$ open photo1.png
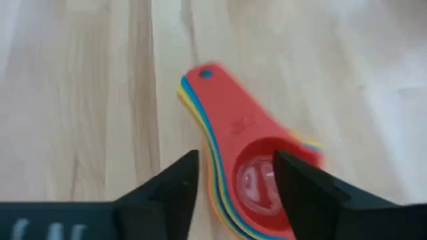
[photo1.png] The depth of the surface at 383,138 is 0.217 m.
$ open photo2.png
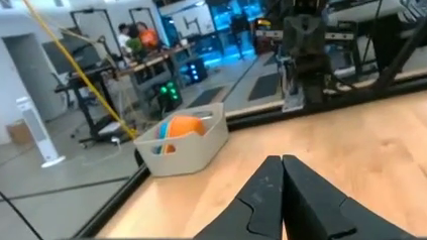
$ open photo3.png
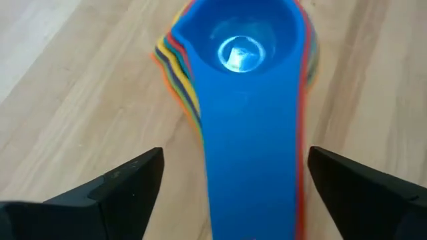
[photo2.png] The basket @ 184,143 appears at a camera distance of 0.617 m.
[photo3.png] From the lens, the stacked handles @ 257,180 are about 0.079 m away.
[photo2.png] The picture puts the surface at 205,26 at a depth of 5.504 m.
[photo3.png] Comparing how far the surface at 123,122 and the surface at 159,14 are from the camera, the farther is the surface at 159,14.
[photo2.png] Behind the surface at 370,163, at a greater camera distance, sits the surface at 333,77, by 0.255 m.
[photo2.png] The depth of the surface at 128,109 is 4.785 m.
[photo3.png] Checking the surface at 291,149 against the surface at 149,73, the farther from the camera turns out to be the surface at 149,73.
